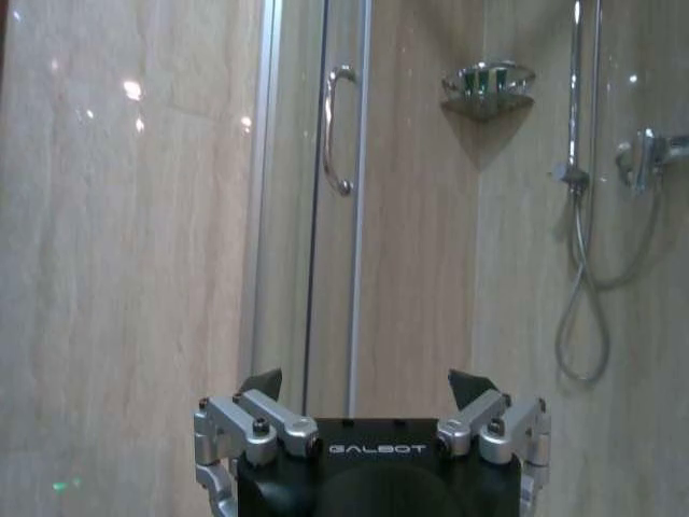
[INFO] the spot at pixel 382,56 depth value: 45.1 inches
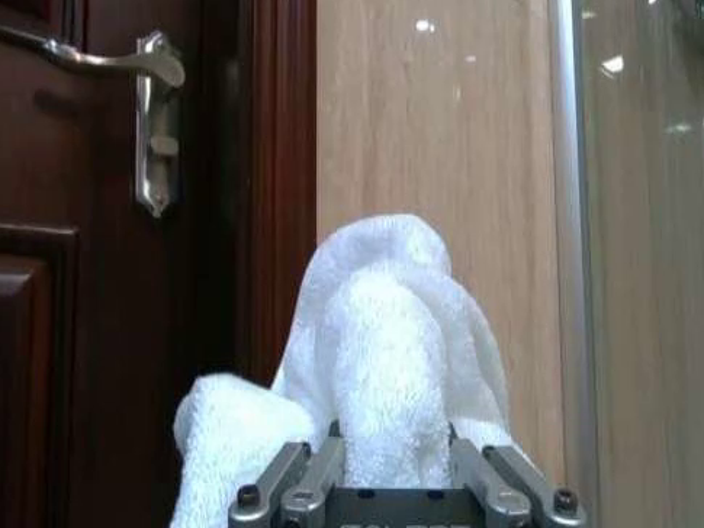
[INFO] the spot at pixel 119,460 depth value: 18.3 inches
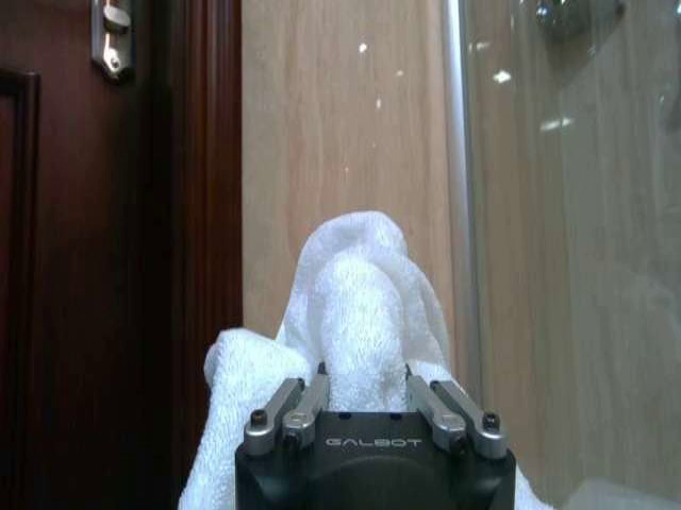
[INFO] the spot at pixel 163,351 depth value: 16.2 inches
